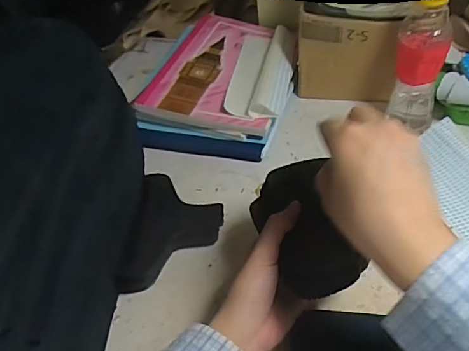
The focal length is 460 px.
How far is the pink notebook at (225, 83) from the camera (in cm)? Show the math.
Opposite edges: (145, 87), (283, 111)
Actual span ≈ 19.6 cm
Span in the image = √((283 − 145)² + (111 − 87)²) = 140 px
Depth = focal length × actual span ÷ span in the image = 460 × 19.6 ÷ 140 = 64.4 cm
